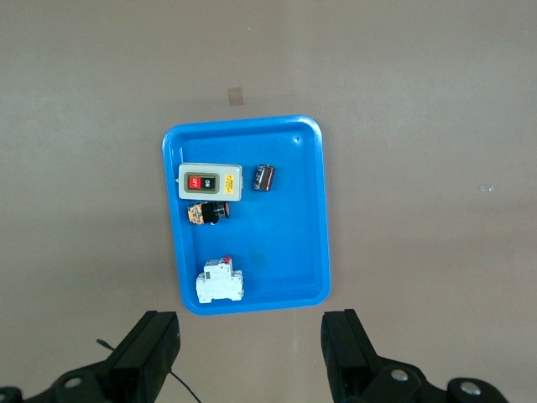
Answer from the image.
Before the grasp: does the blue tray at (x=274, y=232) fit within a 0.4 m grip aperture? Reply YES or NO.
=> YES
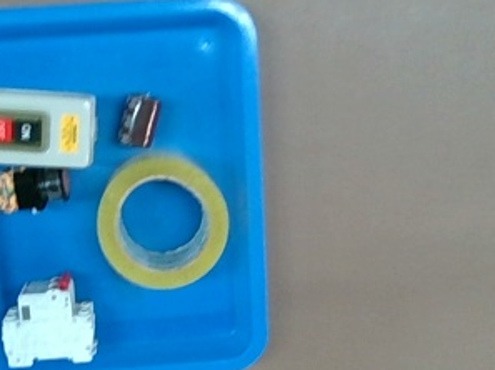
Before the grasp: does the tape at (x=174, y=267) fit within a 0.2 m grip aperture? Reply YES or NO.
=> YES
